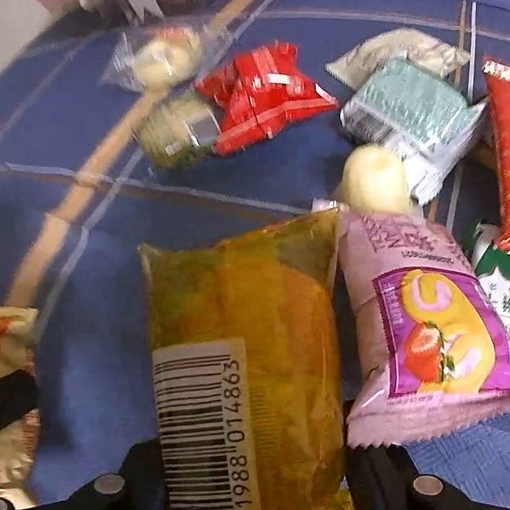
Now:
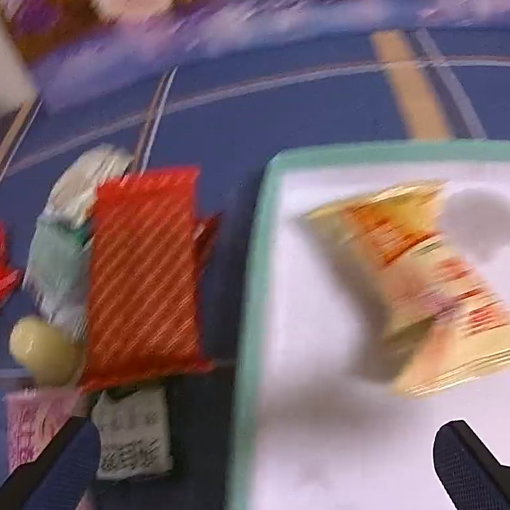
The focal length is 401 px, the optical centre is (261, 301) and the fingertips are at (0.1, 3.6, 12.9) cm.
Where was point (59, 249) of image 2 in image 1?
[440, 94]
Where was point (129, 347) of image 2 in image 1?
out of view
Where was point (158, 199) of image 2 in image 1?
out of view
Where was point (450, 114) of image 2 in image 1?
out of view
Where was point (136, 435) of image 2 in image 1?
out of view
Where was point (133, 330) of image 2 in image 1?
out of view
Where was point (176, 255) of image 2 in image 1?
out of view
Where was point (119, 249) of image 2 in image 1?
out of view
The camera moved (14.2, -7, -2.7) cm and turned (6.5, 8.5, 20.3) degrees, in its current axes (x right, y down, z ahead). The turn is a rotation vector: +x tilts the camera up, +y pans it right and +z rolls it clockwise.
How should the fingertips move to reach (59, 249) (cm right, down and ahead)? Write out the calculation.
Same point in image 1: (440, 94)
Lens distortion: too large to triangulate
Estimated depth ≈ 21.4 cm
Right of the camera ≈ -12.0 cm
Down from the camera ≈ -3.1 cm
Offset = (right, down, depth) - fingertips = (-12.0, -3.1, 21.4) - (0.1, 3.6, 12.9) = (-12.1, -6.7, 8.5) cm
Is that point where the fingertips would close? no
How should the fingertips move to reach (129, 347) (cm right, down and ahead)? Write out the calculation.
Same point in image 1: out of view, so can't triangulate
Estimated depth ≈ 17.4 cm
Right of the camera ≈ -6.0 cm
Down from the camera ≈ 2.1 cm
Offset = (right, down, depth) - fingertips = (-6.0, 2.1, 17.4) - (0.1, 3.6, 12.9) = (-6.1, -1.5, 4.5) cm
Is that point where the fingertips would close? no
